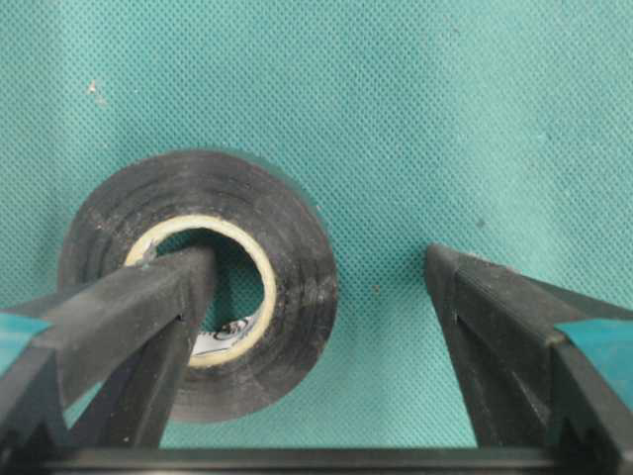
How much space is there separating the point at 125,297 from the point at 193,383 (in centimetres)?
4.3

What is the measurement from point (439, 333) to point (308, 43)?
0.082 m

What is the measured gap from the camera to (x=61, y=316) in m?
0.104

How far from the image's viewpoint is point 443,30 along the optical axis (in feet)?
0.498

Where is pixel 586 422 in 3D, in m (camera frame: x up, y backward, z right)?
(-0.026, -0.086, 0.038)

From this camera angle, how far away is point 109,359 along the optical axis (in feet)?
0.333

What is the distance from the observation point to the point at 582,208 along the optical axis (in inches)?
6.31

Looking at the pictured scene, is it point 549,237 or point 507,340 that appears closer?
point 507,340

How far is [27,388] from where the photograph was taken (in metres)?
0.086

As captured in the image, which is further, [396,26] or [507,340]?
[396,26]

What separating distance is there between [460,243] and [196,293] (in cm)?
6.8

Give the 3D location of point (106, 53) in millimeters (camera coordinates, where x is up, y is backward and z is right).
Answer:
(43, -152, -49)

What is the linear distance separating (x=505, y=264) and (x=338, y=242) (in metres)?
0.044

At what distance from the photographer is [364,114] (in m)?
0.155

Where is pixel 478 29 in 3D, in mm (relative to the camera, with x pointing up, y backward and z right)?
(49, -152, 41)

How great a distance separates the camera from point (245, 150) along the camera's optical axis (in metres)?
0.157

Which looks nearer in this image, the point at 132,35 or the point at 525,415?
the point at 525,415

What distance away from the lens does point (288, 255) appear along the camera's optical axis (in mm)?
144

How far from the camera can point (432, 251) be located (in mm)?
156

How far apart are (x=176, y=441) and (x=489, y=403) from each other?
0.088 m

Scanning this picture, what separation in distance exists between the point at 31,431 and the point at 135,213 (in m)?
0.064
